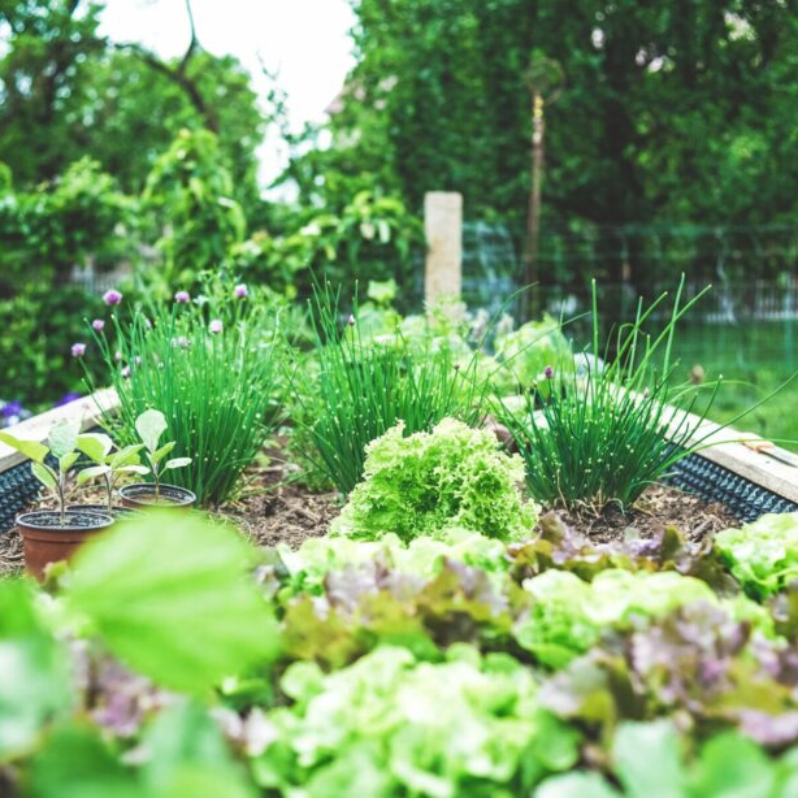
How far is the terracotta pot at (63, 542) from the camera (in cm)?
194.2
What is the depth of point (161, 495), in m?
2.243
